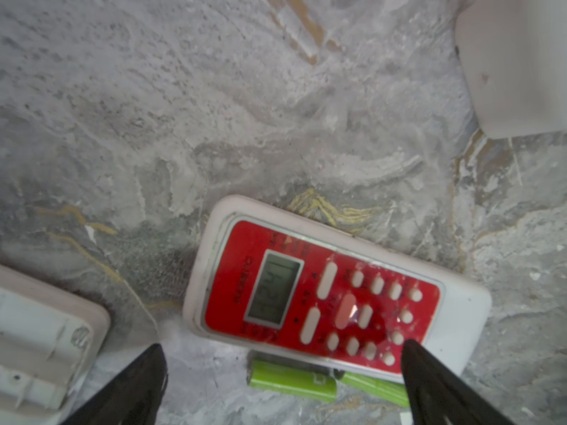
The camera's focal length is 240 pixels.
### Estimate the white casing's position minus the fingertip point, component-wise along the camera axes x right, y down, z forward, in inches.
(-4.1, -0.4, 0.0)

### With x right, y down, z forward as the camera axes, give the position of the remote control relative to the gripper's fingertips in inches.
(0.9, -0.9, 0.1)

